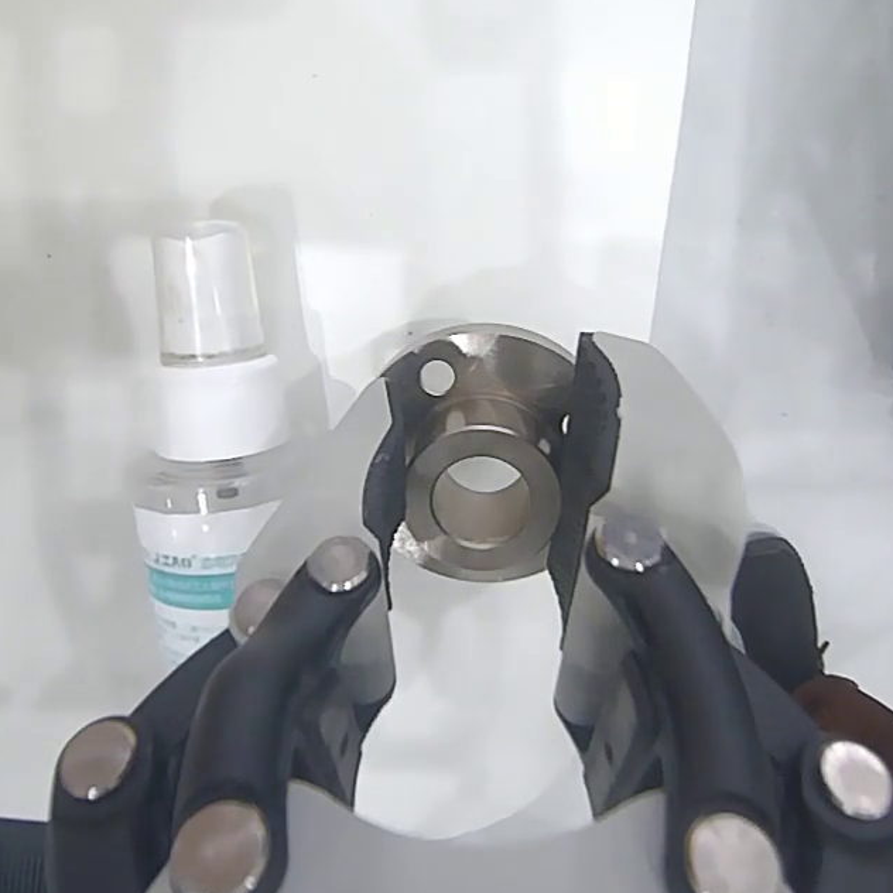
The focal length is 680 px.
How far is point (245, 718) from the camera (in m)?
0.069
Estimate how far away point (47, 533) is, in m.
0.171
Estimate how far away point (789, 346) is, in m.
0.787
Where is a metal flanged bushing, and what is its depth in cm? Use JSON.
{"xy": [482, 399], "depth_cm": 12.7}
